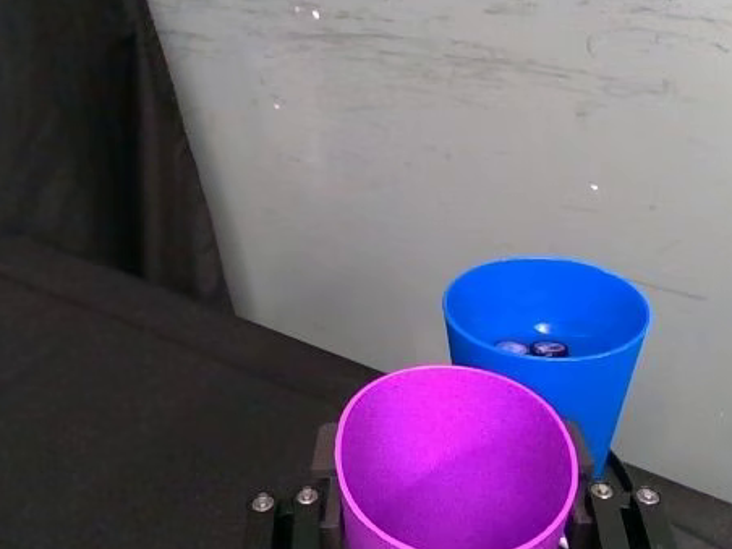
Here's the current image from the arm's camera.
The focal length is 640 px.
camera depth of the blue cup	0.23 m
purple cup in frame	Yes
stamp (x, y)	Not in frame
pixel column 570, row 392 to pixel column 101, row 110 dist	0.78 m
